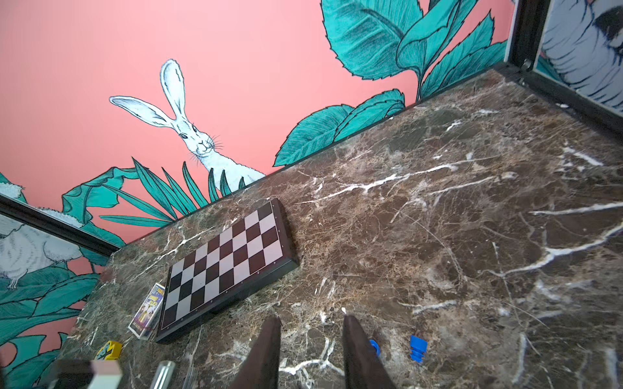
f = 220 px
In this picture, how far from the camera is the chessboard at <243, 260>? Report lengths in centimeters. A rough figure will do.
38
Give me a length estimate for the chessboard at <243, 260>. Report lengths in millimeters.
281
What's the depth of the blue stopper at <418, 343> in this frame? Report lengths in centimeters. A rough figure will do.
23
